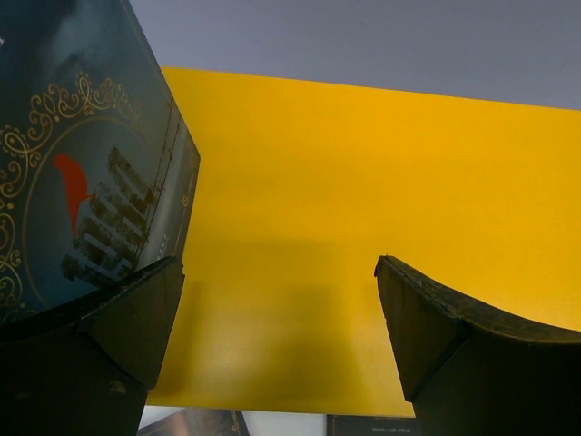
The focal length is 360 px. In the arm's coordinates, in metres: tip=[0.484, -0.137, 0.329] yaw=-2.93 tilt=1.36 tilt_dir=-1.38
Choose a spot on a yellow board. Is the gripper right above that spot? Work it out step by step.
Yellow board: pixel (325, 177)
Where the gripper would land: (274, 286)
Offset right in the picture ≈ 0.028 m
Offset up in the picture ≈ 0.064 m
Picture right, in the arm's axes = (cos(yaw), sin(yaw)) = (cos(-2.93), sin(-2.93)) = (-0.978, -0.210)
Picture up, in the arm's axes = (-sin(yaw), cos(yaw)) = (0.210, -0.978)
Move = offset right × picture right + offset up × picture up = 0.028 × (-0.978, -0.210) + 0.064 × (0.210, -0.978) = (-0.014, -0.068) m
Goal = tip + move = (0.484, -0.137) + (-0.014, -0.068) = (0.470, -0.205) m
Distance to move = √((-0.014)² + (-0.068)²) = 0.069 m
Lined up (within 0.02 m)? 0.069 ≥ 0.02, so no
